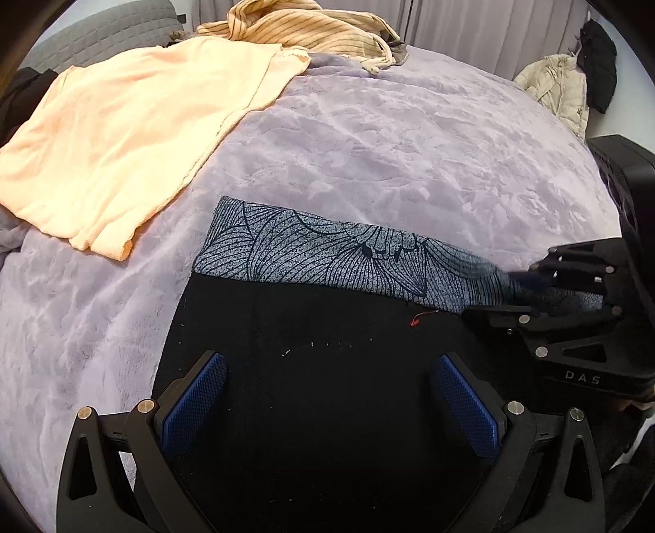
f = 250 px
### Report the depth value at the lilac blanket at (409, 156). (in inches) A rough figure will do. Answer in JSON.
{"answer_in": 8}

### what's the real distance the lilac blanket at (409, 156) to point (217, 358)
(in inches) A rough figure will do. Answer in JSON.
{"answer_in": 9}

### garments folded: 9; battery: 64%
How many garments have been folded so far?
9 garments

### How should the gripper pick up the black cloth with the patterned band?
Pinch an edge and lift gently

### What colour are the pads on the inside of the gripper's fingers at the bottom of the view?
Dark blue

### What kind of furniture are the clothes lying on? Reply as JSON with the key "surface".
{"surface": "bed"}

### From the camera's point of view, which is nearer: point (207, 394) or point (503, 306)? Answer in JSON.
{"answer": "point (207, 394)"}

